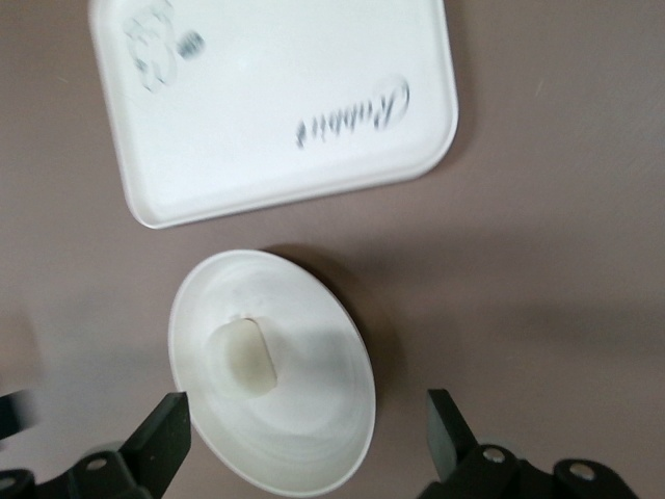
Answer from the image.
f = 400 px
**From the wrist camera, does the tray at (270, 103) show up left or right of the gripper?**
left

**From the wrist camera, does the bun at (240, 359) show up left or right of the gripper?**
left

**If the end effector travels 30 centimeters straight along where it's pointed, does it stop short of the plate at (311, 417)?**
no

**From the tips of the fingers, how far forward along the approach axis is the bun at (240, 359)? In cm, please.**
around 14.0 centimeters

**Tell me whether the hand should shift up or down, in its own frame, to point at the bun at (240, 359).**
down

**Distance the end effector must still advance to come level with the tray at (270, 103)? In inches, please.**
around 5.9 inches

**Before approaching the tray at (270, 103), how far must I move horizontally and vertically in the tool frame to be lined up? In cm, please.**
3.5 centimeters left, 15.2 centimeters up

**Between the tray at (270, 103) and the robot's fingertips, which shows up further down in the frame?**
the robot's fingertips

